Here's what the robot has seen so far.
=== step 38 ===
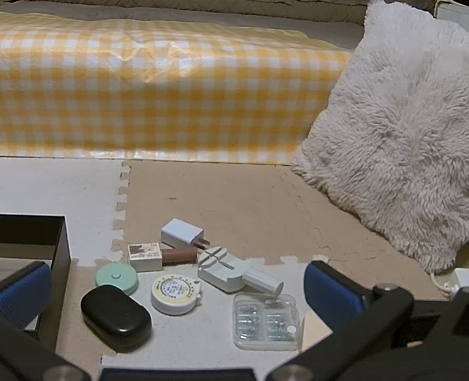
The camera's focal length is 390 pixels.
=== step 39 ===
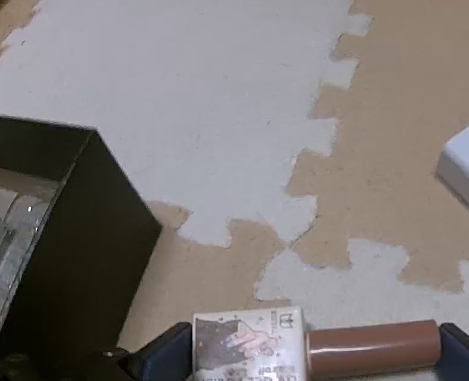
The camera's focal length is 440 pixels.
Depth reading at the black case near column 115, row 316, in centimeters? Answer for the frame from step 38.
approximately 35.5 centimeters
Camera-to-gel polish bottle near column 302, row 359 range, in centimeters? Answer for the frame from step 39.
approximately 12.4 centimeters
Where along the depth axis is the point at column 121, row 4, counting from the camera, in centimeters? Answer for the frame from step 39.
approximately 32.4 centimeters
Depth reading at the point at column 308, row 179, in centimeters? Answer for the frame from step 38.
approximately 70.9 centimeters
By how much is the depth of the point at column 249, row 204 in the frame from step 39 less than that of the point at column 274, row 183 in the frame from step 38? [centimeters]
49.8 centimeters
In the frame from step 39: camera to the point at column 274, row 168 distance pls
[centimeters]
approximately 20.6 centimeters
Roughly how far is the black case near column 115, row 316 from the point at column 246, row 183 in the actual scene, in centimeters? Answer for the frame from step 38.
approximately 38.1 centimeters
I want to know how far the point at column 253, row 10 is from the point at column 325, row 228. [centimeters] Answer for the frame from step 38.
approximately 131.9 centimeters
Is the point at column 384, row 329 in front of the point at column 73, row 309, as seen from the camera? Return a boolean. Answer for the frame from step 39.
true
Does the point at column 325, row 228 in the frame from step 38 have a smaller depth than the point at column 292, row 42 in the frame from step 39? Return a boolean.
false
